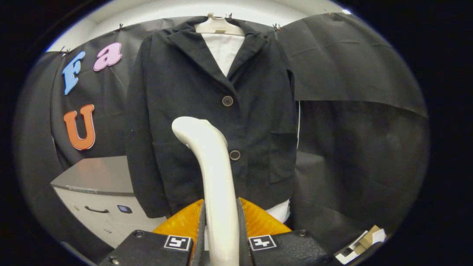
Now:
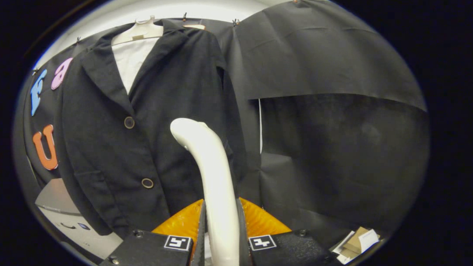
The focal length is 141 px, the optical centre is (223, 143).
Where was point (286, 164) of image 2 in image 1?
[318, 163]
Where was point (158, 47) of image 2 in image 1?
[248, 45]
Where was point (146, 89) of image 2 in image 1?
[241, 77]
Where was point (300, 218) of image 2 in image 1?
[322, 217]
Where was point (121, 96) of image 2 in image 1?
[223, 78]
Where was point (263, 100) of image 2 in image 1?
[303, 102]
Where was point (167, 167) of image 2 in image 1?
[253, 144]
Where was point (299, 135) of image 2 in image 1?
[334, 137]
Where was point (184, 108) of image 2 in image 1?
[269, 98]
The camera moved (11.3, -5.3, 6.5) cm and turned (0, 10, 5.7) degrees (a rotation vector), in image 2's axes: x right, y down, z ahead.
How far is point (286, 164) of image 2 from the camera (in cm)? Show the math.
Match in image 1: (318, 163)
Lens distortion: too large to triangulate
Depth by eye ≈ 76.8 cm
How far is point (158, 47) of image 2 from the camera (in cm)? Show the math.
Match in image 1: (248, 45)
Lens distortion: too large to triangulate
Depth by eye ≈ 18.8 cm
